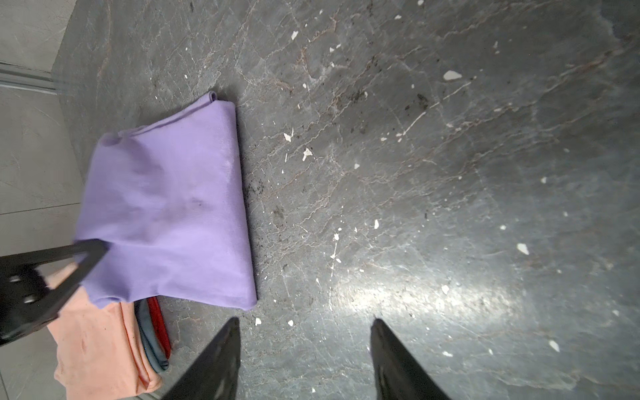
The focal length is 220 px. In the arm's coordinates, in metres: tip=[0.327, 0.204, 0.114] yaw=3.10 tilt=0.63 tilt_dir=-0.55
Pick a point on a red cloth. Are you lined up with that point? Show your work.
Red cloth: at (154, 306)
Where the gripper would land if it went straight down: (373, 247)
Offset right in the picture ≈ -0.379 m
Offset up in the picture ≈ -0.177 m
Picture right, in the arm's axes = (cos(yaw), sin(yaw)) = (cos(3.10), sin(3.10)) = (-0.999, 0.042)
Picture up, in the arm's axes = (-sin(yaw), cos(yaw)) = (-0.042, -0.999)
Move = offset right × picture right + offset up × picture up = -0.379 × (-0.999, 0.042) + (-0.177) × (-0.042, -0.999) = (0.386, 0.161) m
Target = tip + move = (0.327, 0.204) + (0.386, 0.161) = (0.713, 0.365) m
Length of the move = √(0.386² + 0.161²) = 0.418 m
Lined up (within 0.02 m)? 0.418 ≥ 0.02, so no
